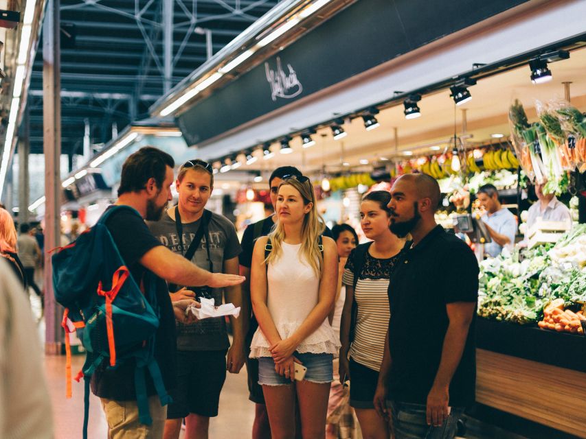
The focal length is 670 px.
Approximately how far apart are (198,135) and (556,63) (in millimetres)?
9039

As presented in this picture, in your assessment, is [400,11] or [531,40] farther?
[400,11]

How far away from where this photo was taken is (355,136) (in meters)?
9.82

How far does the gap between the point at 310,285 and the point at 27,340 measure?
7.62 ft

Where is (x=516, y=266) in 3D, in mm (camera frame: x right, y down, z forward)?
(1716, 362, 5138)

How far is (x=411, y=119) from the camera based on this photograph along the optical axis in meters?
8.26

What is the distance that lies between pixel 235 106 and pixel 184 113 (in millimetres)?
2907

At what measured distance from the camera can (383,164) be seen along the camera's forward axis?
1226cm

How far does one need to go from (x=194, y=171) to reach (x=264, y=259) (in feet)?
1.84

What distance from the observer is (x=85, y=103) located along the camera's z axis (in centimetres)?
2843

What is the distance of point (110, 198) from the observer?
22.0 m

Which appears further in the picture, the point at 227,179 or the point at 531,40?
the point at 227,179

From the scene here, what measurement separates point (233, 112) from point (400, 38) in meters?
5.33

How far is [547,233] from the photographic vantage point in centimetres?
561

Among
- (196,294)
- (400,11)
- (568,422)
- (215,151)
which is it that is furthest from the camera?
(215,151)

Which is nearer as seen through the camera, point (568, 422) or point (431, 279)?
point (431, 279)

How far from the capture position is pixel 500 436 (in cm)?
463

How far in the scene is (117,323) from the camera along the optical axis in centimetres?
221

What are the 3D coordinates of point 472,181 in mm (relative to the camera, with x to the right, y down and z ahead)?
(2361, -502, 8794)

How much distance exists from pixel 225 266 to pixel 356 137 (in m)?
6.81

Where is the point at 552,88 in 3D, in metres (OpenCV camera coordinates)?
(2.42, -1.22, 6.22)

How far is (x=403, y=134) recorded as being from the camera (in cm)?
961

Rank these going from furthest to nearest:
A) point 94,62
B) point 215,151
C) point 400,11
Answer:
point 94,62, point 215,151, point 400,11
